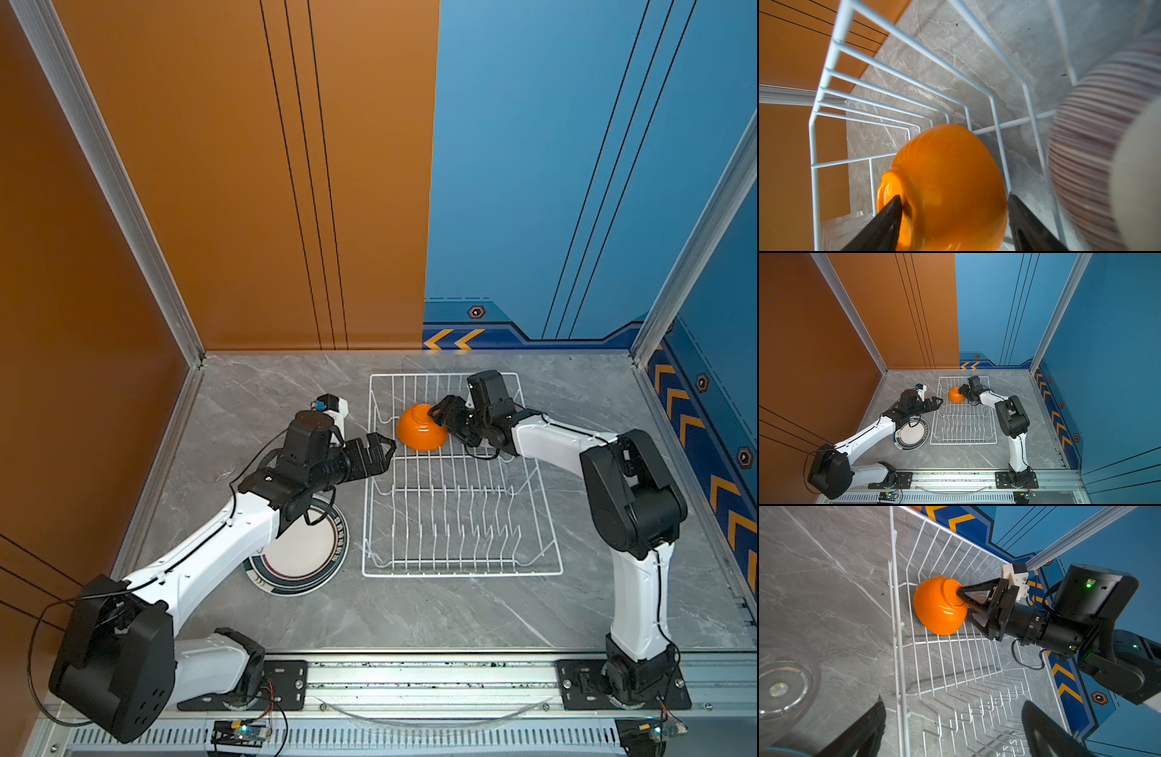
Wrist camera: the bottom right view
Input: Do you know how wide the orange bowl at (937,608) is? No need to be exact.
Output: 9 cm
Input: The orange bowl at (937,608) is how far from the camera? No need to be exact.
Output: 24 cm
